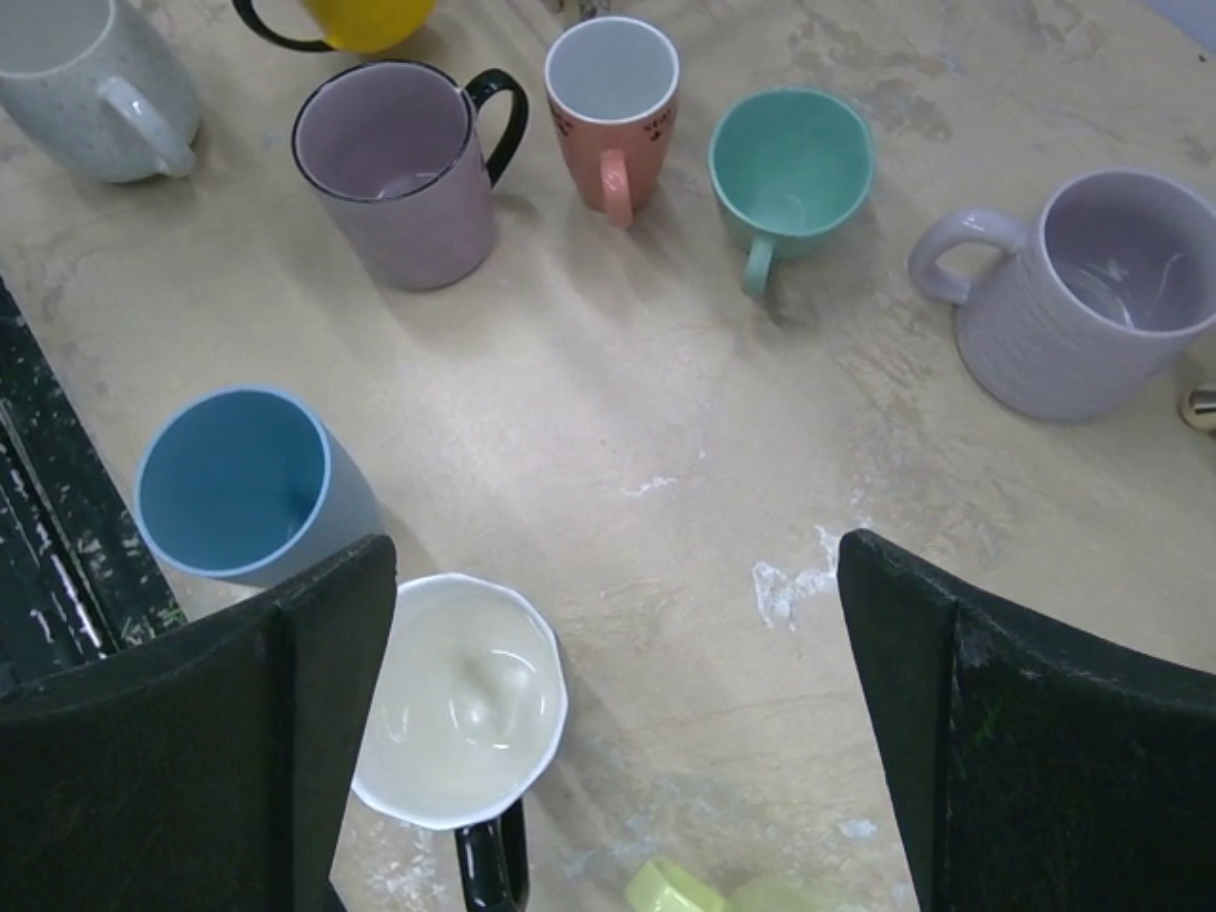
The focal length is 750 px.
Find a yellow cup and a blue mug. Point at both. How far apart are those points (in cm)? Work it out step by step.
Yellow cup: at (356, 37), depth: about 44.2 cm
Blue mug: at (251, 493), depth: about 34.8 cm
Offset in the image plane: about 27.0 cm
Depth offset = 44.2 - 34.8 = 9.4 cm
Distance = sqrt(offset in the image plane^2 + depth offset^2) = sqrt(27.0^2 + 9.4^2) = 28.6 cm
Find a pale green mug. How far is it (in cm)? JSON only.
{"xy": [791, 151], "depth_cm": 42.0}
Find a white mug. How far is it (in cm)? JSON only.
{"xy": [95, 86], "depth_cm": 39.1}
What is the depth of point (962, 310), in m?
0.405
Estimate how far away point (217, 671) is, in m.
0.085
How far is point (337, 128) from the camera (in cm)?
38.6
